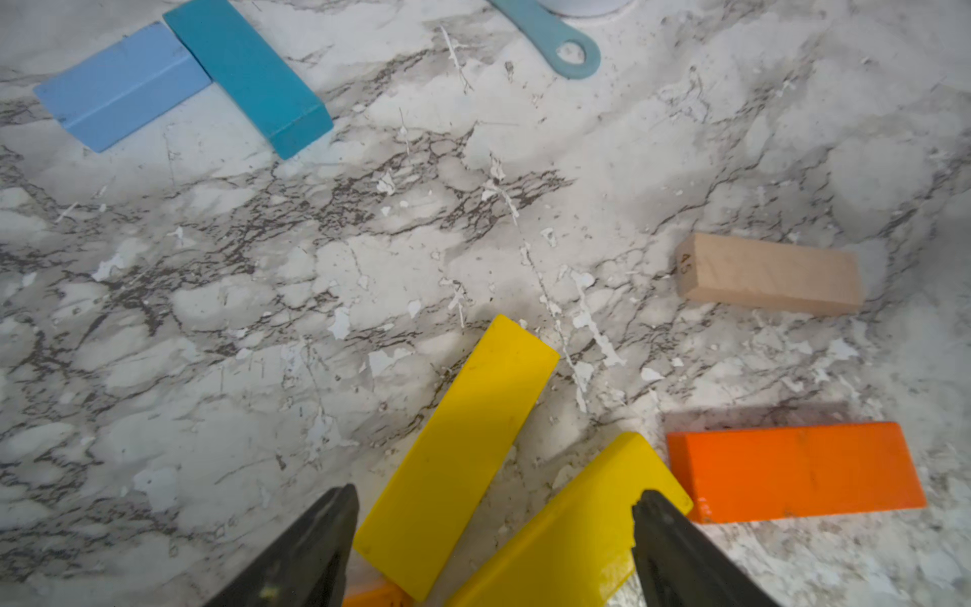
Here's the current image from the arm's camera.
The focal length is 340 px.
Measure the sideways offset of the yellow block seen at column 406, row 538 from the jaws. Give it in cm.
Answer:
left 2.8
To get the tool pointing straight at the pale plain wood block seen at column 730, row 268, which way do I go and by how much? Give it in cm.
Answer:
right 10.6, up 3.5
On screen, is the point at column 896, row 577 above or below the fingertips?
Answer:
Below.
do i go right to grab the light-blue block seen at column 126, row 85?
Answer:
Nope.
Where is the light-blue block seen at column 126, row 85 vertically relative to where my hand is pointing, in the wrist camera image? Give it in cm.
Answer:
up 10.3
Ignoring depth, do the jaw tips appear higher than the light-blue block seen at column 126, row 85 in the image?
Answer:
Nope.
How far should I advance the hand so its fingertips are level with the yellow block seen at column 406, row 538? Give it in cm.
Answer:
0.7
